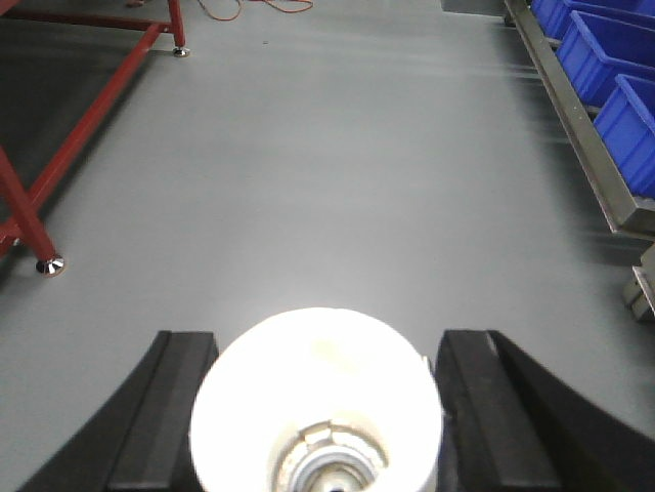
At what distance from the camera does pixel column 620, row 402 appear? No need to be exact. Pixel column 620, row 402 sits about 132 cm away.
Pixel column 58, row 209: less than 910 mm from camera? Nope
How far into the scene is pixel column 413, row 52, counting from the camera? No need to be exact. About 248 cm.
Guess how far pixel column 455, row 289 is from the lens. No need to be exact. I'd say 153 cm.
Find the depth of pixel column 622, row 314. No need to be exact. Roughly 151 cm from the viewpoint.
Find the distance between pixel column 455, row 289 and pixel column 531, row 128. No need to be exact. 95 cm or so.
